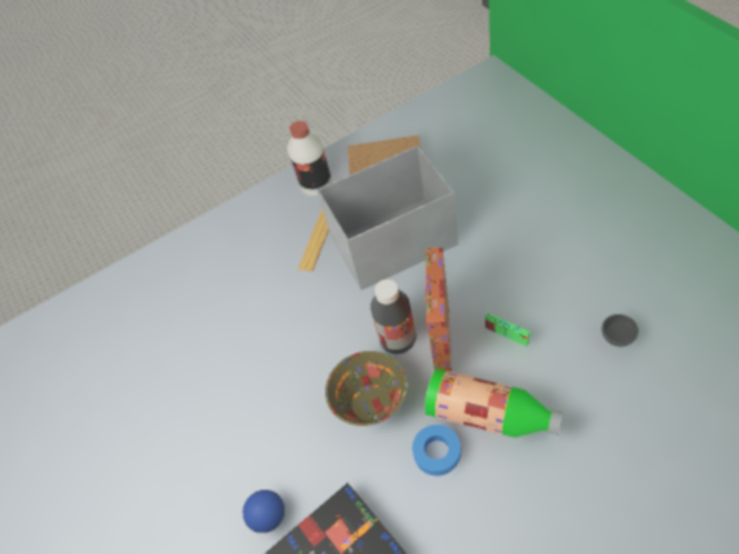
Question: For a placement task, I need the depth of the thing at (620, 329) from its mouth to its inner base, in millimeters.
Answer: 13 millimeters.

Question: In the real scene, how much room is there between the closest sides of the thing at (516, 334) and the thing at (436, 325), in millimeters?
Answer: 51 millimeters.

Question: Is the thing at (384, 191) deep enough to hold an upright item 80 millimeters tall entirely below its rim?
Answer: Yes.

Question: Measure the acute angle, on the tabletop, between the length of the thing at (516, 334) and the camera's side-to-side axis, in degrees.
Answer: 34°.

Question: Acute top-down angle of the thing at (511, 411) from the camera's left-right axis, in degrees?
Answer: 20°.

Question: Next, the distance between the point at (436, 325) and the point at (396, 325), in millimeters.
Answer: 96 millimeters.

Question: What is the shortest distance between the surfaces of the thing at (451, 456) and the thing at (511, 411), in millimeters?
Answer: 7 millimeters.

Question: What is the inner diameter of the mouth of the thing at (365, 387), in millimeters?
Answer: 103 millimeters.

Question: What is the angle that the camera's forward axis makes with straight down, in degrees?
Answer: 37°.

